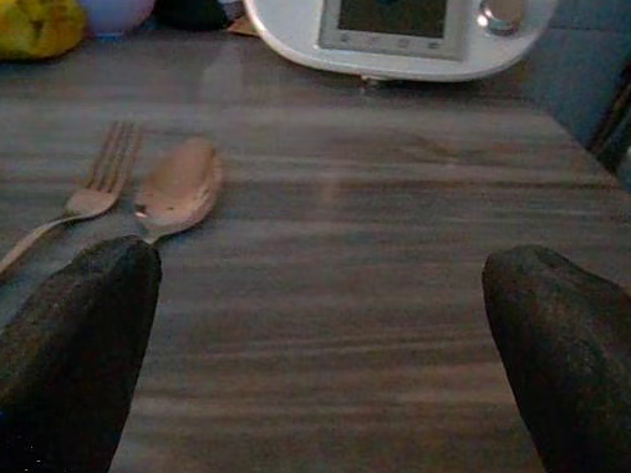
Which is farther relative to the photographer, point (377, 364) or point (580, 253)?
point (580, 253)

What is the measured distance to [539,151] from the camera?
343 mm

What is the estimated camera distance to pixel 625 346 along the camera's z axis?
2.58 inches

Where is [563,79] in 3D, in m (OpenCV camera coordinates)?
(0.332, -0.212, 0.694)

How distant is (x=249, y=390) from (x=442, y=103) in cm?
32.1

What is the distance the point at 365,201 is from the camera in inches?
10.56

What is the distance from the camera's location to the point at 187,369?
16.4 centimetres

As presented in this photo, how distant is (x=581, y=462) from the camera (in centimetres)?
6.9

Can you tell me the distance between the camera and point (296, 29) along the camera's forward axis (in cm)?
41.6

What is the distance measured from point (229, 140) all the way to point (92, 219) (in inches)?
4.57

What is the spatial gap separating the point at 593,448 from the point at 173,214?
0.195 m

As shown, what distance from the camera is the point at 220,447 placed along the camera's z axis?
142 mm

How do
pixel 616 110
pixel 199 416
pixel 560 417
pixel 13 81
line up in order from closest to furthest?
pixel 560 417 → pixel 199 416 → pixel 13 81 → pixel 616 110

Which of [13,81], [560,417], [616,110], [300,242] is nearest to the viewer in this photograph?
[560,417]

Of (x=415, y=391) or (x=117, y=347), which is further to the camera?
(x=415, y=391)

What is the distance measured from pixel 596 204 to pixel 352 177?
5.34 inches

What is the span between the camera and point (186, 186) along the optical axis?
0.815 ft

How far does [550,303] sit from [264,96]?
1.144 ft

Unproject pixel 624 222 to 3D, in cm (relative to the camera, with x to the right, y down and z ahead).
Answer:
(16.1, -0.7, 27.1)

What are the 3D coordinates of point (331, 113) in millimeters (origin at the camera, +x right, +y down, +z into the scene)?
(11, -91, 375)

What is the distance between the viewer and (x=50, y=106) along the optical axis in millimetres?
349

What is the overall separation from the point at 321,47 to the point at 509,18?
14.9 cm

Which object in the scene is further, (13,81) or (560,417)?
(13,81)
